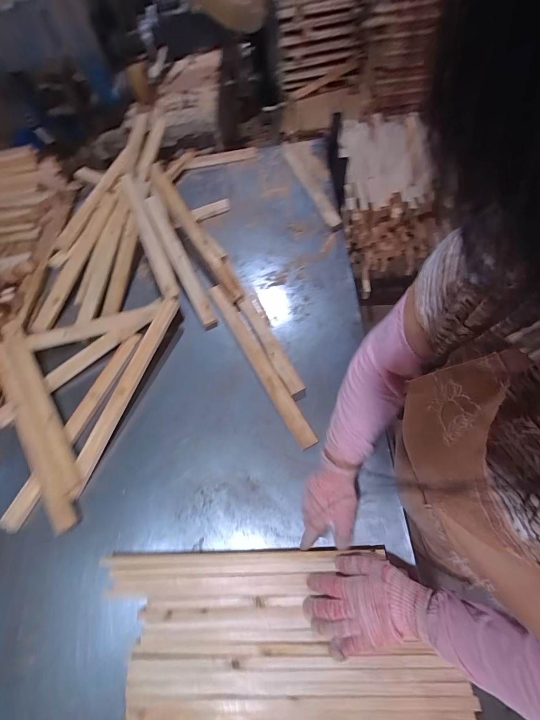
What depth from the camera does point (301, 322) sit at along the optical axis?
0.744 m

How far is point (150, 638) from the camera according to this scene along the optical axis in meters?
0.458

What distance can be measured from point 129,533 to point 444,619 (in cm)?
51.9

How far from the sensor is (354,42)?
1.841 m

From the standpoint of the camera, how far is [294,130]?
1.754 metres

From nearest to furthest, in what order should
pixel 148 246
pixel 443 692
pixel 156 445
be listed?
pixel 443 692 → pixel 156 445 → pixel 148 246

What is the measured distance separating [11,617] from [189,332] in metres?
0.626

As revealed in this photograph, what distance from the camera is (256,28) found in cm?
120.7

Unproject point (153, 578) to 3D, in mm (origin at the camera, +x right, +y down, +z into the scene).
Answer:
(-196, 367, 490)

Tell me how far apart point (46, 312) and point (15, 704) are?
2.489ft

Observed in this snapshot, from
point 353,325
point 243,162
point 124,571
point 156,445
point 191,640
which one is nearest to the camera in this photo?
point 191,640

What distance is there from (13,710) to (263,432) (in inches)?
22.51

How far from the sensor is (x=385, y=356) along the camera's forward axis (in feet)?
1.250

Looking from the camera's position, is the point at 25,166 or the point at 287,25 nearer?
the point at 25,166

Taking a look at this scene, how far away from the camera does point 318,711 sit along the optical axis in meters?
0.398

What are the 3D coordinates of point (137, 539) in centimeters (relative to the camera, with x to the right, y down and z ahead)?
(-25.0, 33.9, 55.5)

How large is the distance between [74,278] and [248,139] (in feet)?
6.878

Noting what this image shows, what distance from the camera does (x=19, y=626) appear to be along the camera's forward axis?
0.499 m

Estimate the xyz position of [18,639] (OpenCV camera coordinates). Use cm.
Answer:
(-42.6, 47.5, 48.9)

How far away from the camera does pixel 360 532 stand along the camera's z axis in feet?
1.742

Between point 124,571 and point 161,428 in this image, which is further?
point 161,428

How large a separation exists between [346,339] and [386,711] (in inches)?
23.52
